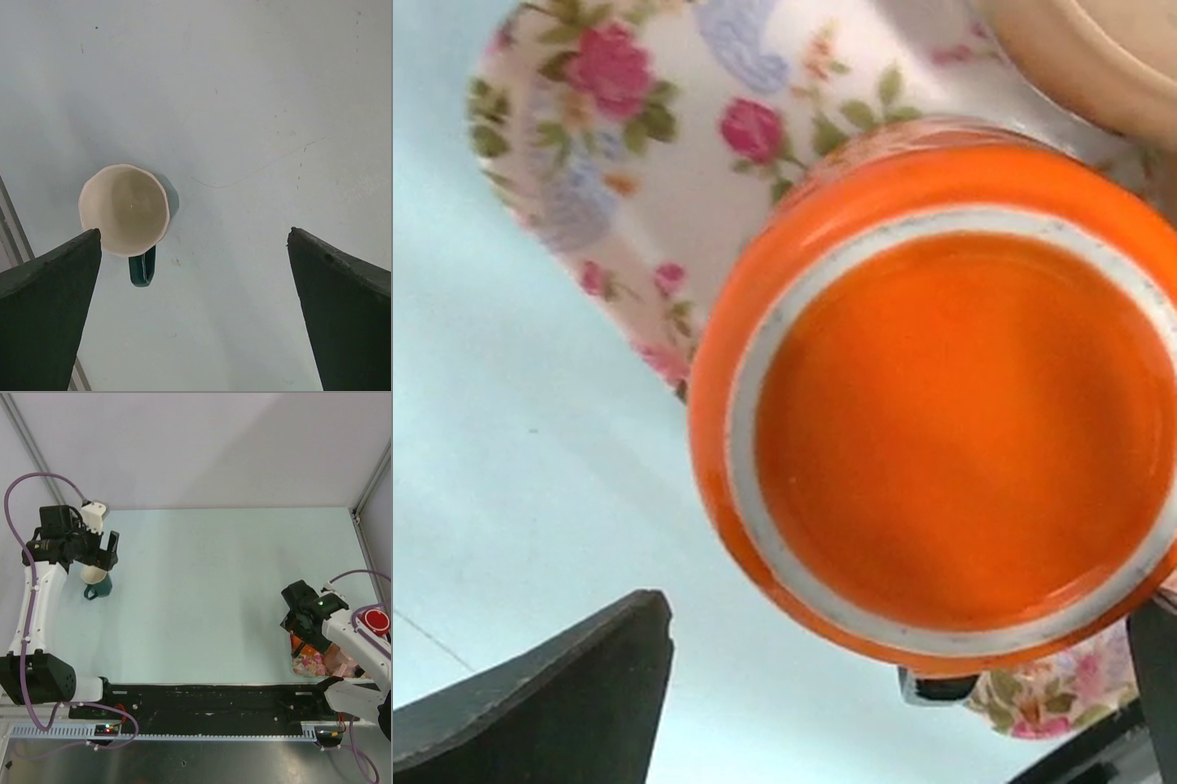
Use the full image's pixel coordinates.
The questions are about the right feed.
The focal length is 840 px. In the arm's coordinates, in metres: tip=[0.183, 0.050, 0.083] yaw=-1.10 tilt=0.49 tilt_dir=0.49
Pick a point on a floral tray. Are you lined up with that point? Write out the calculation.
Floral tray: at (618, 147)
Where the gripper would land: (899, 609)
Error right in the picture ≈ -0.060 m
Error up in the picture ≈ 0.078 m
Picture right, in the arm's axes = (cos(yaw), sin(yaw)) = (cos(-1.10), sin(-1.10)) = (0.454, -0.891)
Picture up, in the arm's axes = (-sin(yaw), cos(yaw)) = (0.891, 0.454)
Move = error right · picture right + error up · picture up = -0.060 · (0.454, -0.891) + 0.078 · (0.891, 0.454) = (0.042, 0.089) m
Goal = tip + move = (0.183, 0.050) + (0.042, 0.089) = (0.225, 0.139) m
Length of the move = √(0.042² + 0.089²) = 0.098 m
Lined up (within 0.02 m)? 0.098 ≥ 0.02, so no
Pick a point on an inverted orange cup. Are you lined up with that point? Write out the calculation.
Inverted orange cup: at (961, 403)
Where the gripper would land: (899, 609)
Error right in the picture ≈ 0.010 m
Error up in the picture ≈ 0.043 m
Picture right, in the arm's axes = (cos(yaw), sin(yaw)) = (cos(-1.10), sin(-1.10)) = (0.454, -0.891)
Picture up, in the arm's axes = (-sin(yaw), cos(yaw)) = (0.891, 0.454)
Move = error right · picture right + error up · picture up = 0.010 · (0.454, -0.891) + 0.043 · (0.891, 0.454) = (0.043, 0.011) m
Goal = tip + move = (0.183, 0.050) + (0.043, 0.011) = (0.226, 0.061) m
Length of the move = √(0.043² + 0.011²) = 0.044 m
Lined up (within 0.02 m)? 0.044 ≥ 0.02, so no
